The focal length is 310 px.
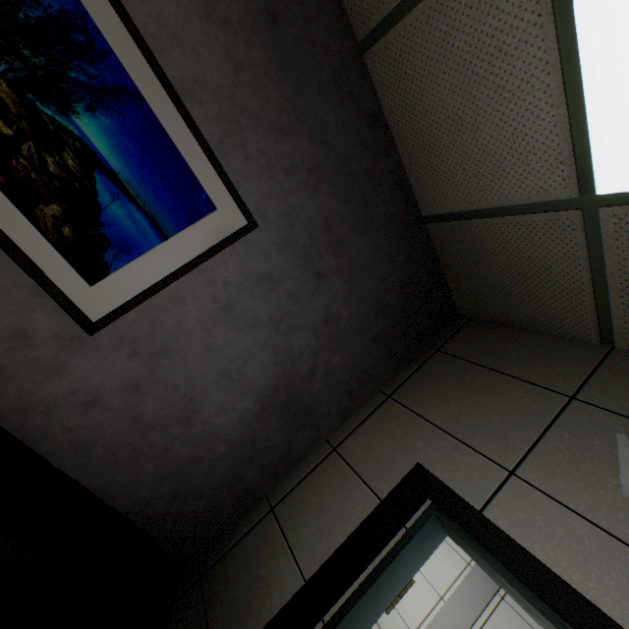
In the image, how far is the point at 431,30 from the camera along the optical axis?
4.44 feet

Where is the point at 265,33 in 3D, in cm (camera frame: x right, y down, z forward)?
(-23, -130, 146)

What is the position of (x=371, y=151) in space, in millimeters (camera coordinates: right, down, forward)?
(326, -937, 1812)

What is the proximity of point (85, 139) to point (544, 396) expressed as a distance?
2345 millimetres

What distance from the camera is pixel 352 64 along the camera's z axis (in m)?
1.67

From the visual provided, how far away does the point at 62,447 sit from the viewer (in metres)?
1.40

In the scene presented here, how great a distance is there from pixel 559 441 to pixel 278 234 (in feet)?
5.32

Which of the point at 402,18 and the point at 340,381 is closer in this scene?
the point at 402,18

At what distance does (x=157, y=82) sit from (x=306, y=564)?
2232 mm

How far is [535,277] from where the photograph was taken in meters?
1.70

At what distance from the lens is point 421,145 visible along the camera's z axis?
68.8 inches

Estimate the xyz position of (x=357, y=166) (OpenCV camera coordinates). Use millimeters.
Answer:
(243, -842, 1790)

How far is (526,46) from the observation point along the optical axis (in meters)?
1.14

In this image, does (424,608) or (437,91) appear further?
(424,608)

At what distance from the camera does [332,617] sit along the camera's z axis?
4.17ft

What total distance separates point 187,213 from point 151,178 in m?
0.19

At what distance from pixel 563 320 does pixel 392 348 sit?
37.8 inches

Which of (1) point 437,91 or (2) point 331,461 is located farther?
(2) point 331,461

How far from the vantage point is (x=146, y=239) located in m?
1.39

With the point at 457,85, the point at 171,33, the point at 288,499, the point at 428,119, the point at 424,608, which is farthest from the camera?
the point at 424,608

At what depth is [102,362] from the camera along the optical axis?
4.61 ft

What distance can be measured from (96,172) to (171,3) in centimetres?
76

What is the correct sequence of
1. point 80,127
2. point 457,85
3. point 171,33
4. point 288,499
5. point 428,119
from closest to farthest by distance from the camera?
point 80,127 → point 171,33 → point 457,85 → point 428,119 → point 288,499
